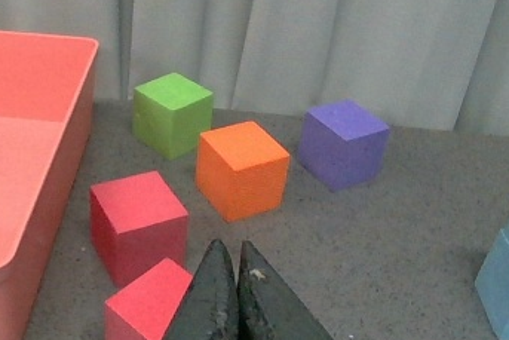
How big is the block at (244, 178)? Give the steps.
Real size ≈ 8.5 cm
Edge pixels: (231, 125), (254, 214)
Size in pixels = √((254 − 231)² + (214 − 125)²) = 92 px
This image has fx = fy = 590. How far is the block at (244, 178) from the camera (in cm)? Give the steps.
Distance = focal length × real size / size in pixels = 590 × 8.5 / 92 = 54.5 cm
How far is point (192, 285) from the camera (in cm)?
8.5
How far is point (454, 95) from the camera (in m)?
0.68
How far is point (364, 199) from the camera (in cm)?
58.0
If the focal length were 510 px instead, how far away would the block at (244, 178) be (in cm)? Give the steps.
Distance = focal length × real size / size in pixels = 510 × 8.5 / 92 = 47.1 cm
